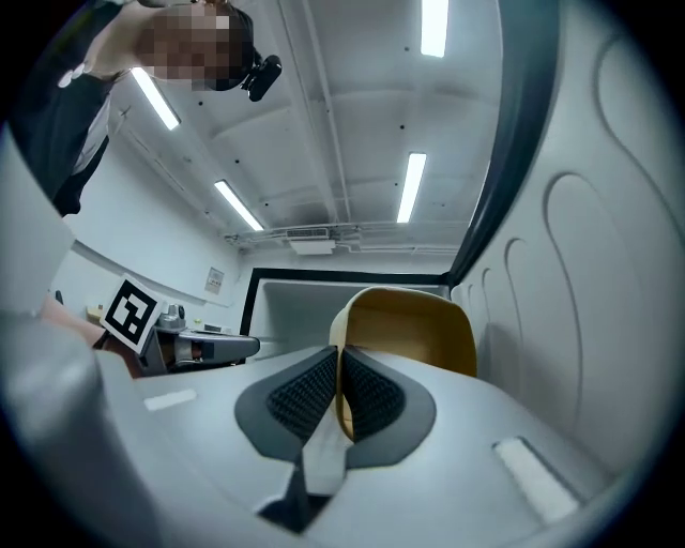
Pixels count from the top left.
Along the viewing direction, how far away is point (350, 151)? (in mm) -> 2173
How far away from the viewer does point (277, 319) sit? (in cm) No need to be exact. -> 37
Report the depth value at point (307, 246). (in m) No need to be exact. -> 3.43
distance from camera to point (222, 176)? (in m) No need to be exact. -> 2.28
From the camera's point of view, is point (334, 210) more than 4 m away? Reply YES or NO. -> NO.
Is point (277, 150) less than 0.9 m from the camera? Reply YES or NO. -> NO.
